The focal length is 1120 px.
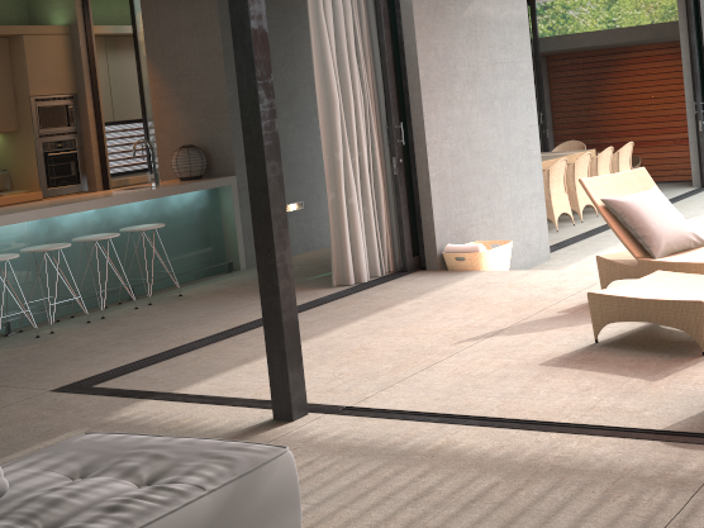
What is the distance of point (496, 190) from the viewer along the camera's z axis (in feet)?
34.4

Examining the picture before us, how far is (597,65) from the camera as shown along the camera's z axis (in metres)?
21.7

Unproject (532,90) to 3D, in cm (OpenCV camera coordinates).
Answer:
(182, -175, 1111)

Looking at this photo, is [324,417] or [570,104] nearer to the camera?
[324,417]

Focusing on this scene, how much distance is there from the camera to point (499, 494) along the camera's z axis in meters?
4.20

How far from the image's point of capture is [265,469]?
143 inches

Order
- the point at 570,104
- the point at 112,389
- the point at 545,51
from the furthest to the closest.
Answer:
1. the point at 570,104
2. the point at 545,51
3. the point at 112,389

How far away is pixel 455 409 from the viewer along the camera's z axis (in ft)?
17.8

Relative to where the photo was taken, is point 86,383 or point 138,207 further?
point 138,207

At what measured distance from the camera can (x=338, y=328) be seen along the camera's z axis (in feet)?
25.1

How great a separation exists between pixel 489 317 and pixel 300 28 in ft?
16.9

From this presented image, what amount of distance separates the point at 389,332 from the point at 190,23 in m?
4.74

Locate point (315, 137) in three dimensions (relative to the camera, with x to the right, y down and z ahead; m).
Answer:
(-0.38, -1.33, 11.75)

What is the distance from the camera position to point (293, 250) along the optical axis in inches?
451

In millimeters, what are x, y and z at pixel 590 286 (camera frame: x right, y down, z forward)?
(1741, 167, 8111)

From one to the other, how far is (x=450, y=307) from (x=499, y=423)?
9.64 feet

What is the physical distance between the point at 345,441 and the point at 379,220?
4.65 metres

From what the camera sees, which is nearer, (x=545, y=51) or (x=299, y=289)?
(x=299, y=289)

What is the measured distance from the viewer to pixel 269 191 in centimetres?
532

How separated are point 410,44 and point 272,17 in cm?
231

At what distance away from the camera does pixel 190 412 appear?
231 inches

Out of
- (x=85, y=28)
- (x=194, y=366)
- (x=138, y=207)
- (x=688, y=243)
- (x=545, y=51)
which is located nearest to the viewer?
(x=194, y=366)

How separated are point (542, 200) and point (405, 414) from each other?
6266 millimetres
